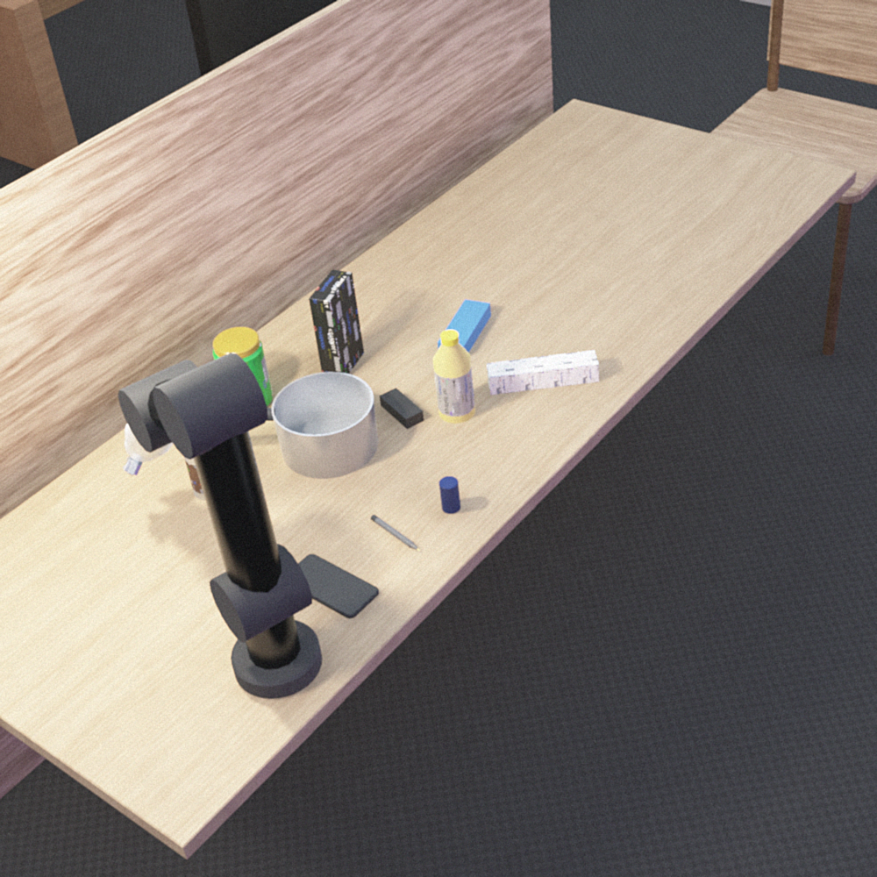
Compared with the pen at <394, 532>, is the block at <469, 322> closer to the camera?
No
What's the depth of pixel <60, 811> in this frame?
2.56 metres
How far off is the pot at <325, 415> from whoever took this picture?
2.39 metres
